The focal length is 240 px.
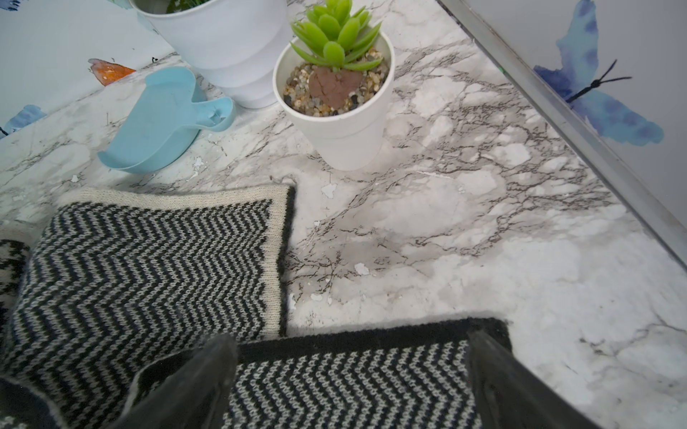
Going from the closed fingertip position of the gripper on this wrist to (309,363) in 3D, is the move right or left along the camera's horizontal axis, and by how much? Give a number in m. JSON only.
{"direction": "left", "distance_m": 0.029}

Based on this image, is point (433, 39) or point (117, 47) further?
point (117, 47)

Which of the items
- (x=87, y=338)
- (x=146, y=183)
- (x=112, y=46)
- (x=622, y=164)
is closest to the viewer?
(x=87, y=338)

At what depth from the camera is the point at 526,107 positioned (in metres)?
0.234

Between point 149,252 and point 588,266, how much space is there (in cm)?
38.1

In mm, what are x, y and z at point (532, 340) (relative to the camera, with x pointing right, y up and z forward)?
(136, -86, 174)

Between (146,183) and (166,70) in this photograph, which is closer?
(146,183)

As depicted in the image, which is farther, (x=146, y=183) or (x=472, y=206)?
(x=146, y=183)

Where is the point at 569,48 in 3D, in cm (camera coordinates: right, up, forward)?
(23.6, 16.3, 25.2)

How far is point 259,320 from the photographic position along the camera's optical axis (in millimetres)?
208

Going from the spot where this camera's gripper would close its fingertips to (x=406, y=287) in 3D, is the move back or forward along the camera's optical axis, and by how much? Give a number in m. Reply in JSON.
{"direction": "forward", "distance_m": 0.105}

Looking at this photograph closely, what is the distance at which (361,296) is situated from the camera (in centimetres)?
20.4

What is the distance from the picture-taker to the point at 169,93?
0.318 meters

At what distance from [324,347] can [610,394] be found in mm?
196

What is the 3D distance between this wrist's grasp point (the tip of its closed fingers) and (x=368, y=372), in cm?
10.9

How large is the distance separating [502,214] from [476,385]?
0.157 m

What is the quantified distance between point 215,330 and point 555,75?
1.441 ft

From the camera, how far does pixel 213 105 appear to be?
10.22 inches

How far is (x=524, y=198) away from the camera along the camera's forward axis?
0.680 ft

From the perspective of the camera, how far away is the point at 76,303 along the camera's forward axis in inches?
8.42

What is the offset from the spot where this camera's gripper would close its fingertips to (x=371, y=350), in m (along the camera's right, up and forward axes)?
(0.020, -0.049, 0.091)

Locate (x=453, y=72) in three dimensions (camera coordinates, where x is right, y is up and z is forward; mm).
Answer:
(119, 144, 262)

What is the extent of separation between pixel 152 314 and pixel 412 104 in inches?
12.52

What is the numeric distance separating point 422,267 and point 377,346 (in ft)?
0.227

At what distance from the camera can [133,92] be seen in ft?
1.149

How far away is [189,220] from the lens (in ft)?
0.813

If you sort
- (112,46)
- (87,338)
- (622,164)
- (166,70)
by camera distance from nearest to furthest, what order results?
(87,338) → (622,164) → (166,70) → (112,46)
